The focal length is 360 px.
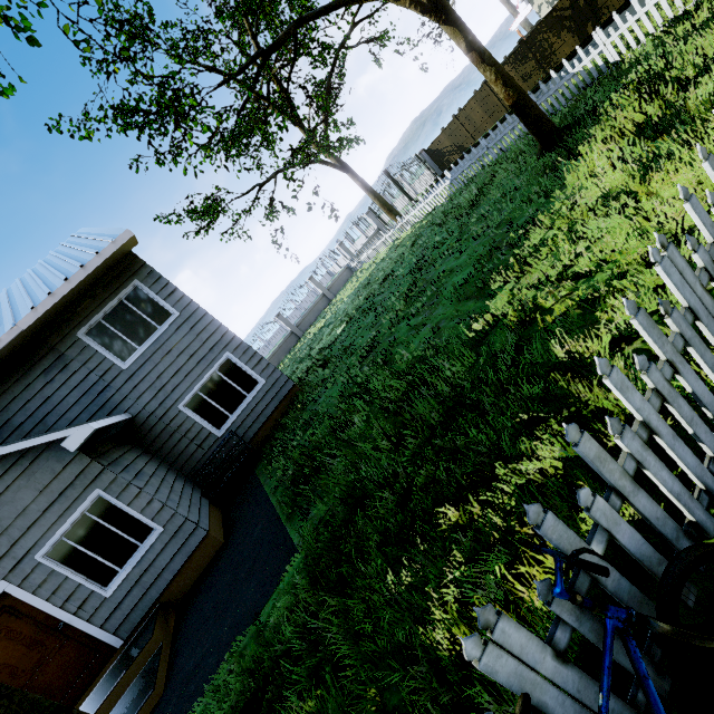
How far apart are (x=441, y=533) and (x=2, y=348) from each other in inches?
398

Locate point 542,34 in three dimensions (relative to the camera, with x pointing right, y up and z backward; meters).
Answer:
(9.56, 16.62, -18.38)

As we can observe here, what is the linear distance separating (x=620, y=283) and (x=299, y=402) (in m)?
7.74

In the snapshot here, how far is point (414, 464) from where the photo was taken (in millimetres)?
3881

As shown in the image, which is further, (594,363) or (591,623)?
(594,363)

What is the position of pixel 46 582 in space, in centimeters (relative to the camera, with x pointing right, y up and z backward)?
(-526, -382, -604)

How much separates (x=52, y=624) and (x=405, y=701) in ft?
22.9

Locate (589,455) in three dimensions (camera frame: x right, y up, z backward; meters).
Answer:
(0.99, -0.42, -1.51)

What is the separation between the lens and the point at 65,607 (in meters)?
6.11

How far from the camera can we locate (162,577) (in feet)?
21.9

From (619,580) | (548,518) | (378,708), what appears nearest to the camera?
(548,518)

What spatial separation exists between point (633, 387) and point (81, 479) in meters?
8.01

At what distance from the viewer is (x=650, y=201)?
3.88 meters

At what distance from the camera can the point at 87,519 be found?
6371 millimetres

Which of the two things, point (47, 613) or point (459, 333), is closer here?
point (459, 333)

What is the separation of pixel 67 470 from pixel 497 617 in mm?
7581

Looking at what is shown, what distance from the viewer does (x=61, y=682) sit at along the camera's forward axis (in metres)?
6.05

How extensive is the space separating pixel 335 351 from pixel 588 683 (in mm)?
10374

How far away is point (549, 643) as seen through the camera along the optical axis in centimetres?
137

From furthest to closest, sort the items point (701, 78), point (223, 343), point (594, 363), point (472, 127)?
1. point (472, 127)
2. point (223, 343)
3. point (701, 78)
4. point (594, 363)

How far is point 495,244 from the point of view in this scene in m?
6.72

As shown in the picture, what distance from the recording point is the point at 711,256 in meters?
2.05

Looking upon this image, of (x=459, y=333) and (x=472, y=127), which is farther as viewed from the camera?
(x=472, y=127)
